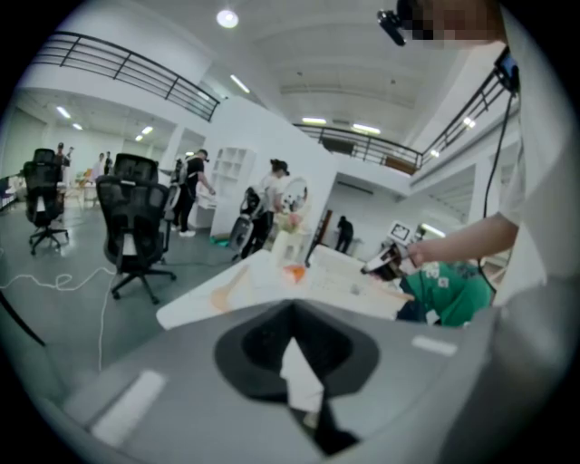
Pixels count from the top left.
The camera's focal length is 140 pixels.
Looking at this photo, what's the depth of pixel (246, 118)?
Somewhere near 2.56 m.
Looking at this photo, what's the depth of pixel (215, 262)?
Somewhere near 1.80 m.
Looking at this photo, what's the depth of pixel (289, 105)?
Somewhere near 4.85 m.
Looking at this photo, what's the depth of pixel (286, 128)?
Somewhere near 2.25 m.
